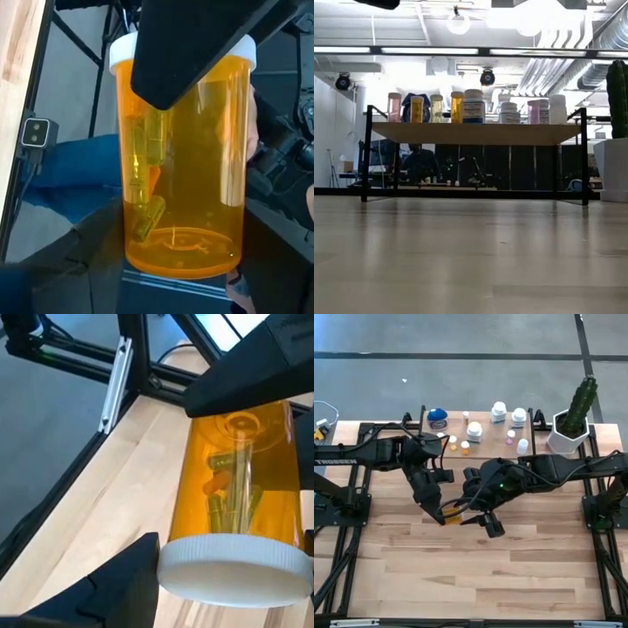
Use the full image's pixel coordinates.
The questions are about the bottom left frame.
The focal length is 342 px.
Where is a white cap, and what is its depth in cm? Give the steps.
Position in the image: (174, 573)
Opposite edges: (158, 562), (312, 578)
Apparent size = √((312 − 158)² + (578 − 562)²) = 155 px
Real size ≈ 4.0 cm
Distance from the camera = focal length × real size / apparent size = 342 × 4.0 / 155 = 8.8 cm
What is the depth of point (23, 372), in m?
1.830
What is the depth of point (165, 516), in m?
0.471
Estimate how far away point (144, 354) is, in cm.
54.6
